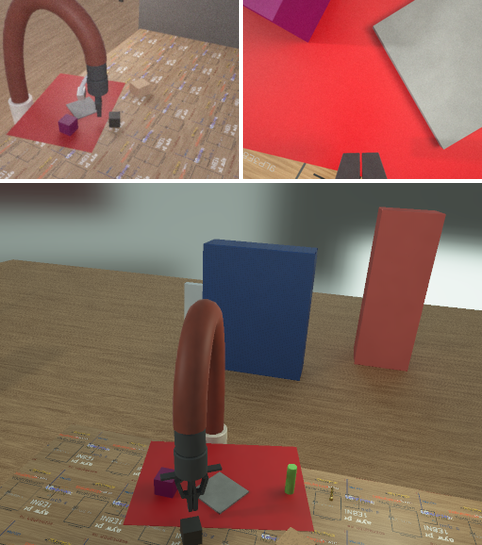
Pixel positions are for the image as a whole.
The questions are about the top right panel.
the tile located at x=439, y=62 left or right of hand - Right
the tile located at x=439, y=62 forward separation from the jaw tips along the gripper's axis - 2.5 centimeters
